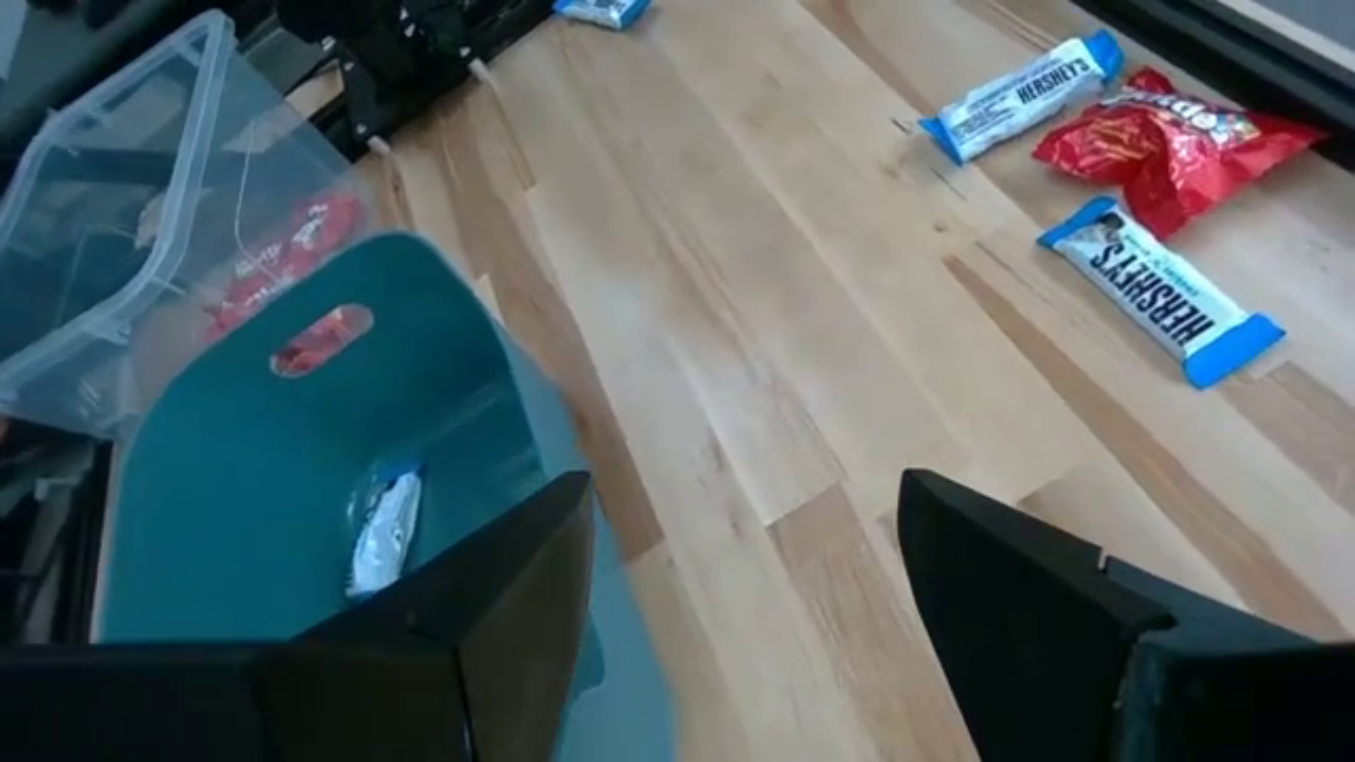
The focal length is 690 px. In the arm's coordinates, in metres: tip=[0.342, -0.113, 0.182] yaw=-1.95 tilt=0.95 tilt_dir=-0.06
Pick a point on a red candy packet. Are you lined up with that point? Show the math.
Red candy packet: at (1173, 147)
Going straight down, the gripper lands at: (922, 661)
Offset right in the image ≈ 0.134 m
Offset up in the image ≈ 0.188 m
Image right, in the arm's axes = (cos(yaw), sin(yaw)) = (cos(-1.95), sin(-1.95)) = (-0.370, -0.929)
Image up, in the arm's axes = (-sin(yaw), cos(yaw)) = (0.929, -0.370)
Move = offset right * image right + offset up * image up = 0.134 * (-0.370, -0.929) + 0.188 * (0.929, -0.370) = (0.125, -0.194) m
New position = tip + move = (0.342, -0.113) + (0.125, -0.194) = (0.467, -0.307) m
Length of the move = sqrt(0.125^2 + (-0.194)^2) = 0.231 m
Lined up (within 0.02 m)? 0.231 >= 0.02, so no
